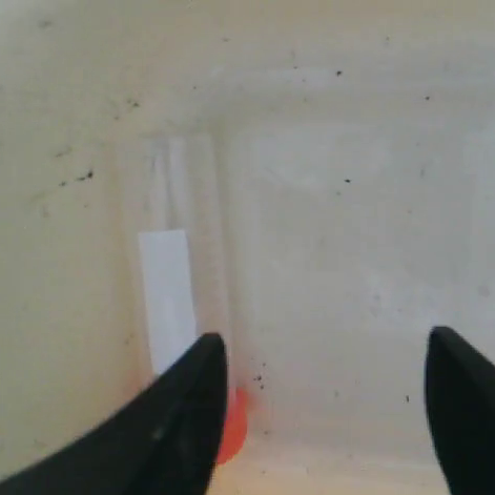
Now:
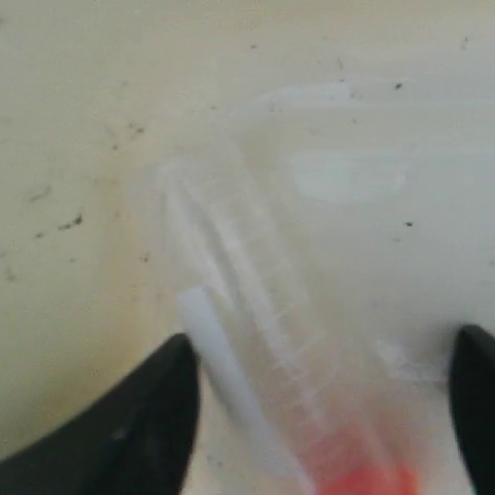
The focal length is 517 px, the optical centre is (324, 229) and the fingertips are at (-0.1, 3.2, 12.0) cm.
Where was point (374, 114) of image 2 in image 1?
[321, 94]
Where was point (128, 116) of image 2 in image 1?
[128, 93]
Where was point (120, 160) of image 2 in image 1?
[121, 128]
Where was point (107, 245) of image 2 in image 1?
[110, 195]
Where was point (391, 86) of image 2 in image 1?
[334, 73]
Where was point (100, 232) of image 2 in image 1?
[105, 185]
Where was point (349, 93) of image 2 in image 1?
[301, 77]
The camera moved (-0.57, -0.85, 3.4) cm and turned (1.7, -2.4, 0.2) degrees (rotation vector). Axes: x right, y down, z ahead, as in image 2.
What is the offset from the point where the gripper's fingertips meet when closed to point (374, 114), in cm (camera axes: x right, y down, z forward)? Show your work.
Same point in image 1: (321, 94)
Lens distortion: small
Without the rotation = (321, 94) rotated by (-1.7, 2.4, -0.2) degrees = (342, 110)
Disparity in x = 342 - 374 = -32 px
Pixels from centre = 342 - 324 = 18 px
Depth = (focal length * move right - pixels from centre * move ahead) / disparity = (517 * (-0.57) - 18 * 3.4) / (-32) = (-294.69 - 61.2) / (-32) = -355.89 / (-32) = 11.1 cm
Right of the camera = (x - centre x) * depth / focal length = (374 - 324) * 11.1 / 517 = 1.1 cm
Down from the camera = (y - centre y) * depth / focal length = (114 - 229) * 11.1 / 517 = -2.5 cm
Offset = (right, down, depth) - fingertips = (1.1, -2.5, 11.1) - (-0.1, 3.2, 12.0) = (1.2, -5.7, -0.9) cm
Between the fingers? no
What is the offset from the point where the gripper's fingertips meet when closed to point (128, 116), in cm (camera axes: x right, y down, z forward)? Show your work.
Same point in image 1: (128, 93)
Lens distortion: small
Without the rotation = (128, 93) rotated by (-1.7, 2.4, -0.2) degrees = (153, 112)
Disparity in x = 153 - 128 = 25 px
Pixels from centre = 153 - 324 = -171 px
Depth = (focal length * move right - pixels from centre * move ahead) / disparity = (517 * (-0.57) - (-171) * 3.4) / 25 = (-294.69 - (-581.4)) / 25 = 286.71 / 25 = 11.5 cm
Right of the camera = (x - centre x) * depth / focal length = (128 - 324) * 11.5 / 517 = -4.4 cm
Down from the camera = (y - centre y) * depth / focal length = (116 - 229) * 11.5 / 517 = -2.5 cm
Offset = (right, down, depth) - fingertips = (-4.4, -2.5, 11.5) - (-0.1, 3.2, 12.0) = (-4.3, -5.7, -0.5) cm
Between the fingers? no
